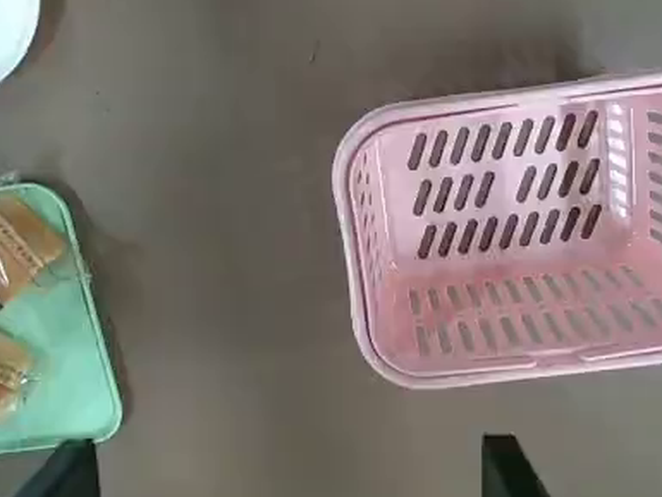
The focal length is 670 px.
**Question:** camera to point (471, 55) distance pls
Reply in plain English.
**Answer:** 544 millimeters or so.

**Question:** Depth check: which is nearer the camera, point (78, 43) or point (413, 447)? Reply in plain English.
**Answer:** Point (78, 43) is closer.

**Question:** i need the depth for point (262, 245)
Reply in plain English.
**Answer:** Maybe 607 millimeters.

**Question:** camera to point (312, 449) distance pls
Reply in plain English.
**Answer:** Around 672 millimeters.

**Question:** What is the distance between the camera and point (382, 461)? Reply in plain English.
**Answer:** That's 672 millimeters.

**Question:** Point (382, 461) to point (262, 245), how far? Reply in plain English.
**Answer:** About 251 millimeters, straight-line.

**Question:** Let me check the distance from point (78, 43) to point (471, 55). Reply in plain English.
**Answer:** 334 millimeters

